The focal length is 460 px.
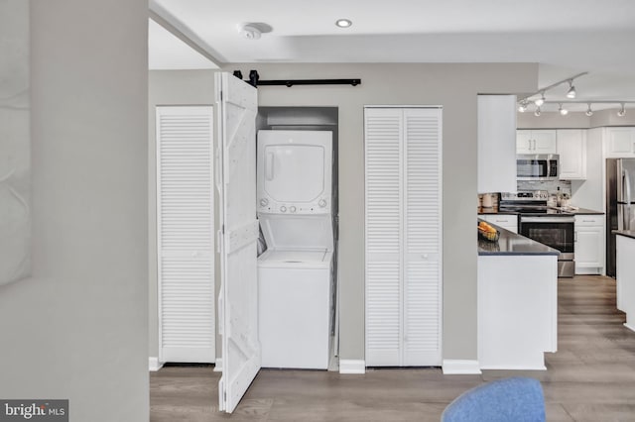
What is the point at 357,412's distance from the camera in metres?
2.94

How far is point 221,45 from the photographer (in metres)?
3.16

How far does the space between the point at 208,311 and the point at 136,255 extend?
2233mm

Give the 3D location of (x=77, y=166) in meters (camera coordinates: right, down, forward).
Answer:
(-0.66, -0.12, 1.25)

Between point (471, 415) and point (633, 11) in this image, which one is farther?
point (633, 11)

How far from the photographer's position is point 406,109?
3588 mm

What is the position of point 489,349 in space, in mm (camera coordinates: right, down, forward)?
(1383, 1112, 3656)

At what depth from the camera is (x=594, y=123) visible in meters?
6.86

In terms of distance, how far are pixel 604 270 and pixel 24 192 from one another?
25.4 feet

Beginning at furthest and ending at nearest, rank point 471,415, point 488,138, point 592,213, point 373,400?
point 592,213
point 488,138
point 373,400
point 471,415

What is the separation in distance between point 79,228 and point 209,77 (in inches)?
103

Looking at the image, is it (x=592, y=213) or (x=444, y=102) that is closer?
(x=444, y=102)

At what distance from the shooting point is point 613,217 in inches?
263

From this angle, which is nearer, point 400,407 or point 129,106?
point 129,106

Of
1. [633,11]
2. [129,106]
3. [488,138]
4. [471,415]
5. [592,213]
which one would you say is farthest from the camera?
[592,213]

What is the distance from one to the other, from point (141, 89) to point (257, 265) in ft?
7.22

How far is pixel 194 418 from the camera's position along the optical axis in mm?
2879

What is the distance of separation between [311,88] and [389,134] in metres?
0.72

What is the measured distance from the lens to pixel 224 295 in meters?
2.92

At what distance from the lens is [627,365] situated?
11.9ft

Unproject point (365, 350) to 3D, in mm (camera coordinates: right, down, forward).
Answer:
(385, 1116, 3645)

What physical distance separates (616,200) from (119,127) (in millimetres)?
7151

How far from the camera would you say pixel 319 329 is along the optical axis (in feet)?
11.8
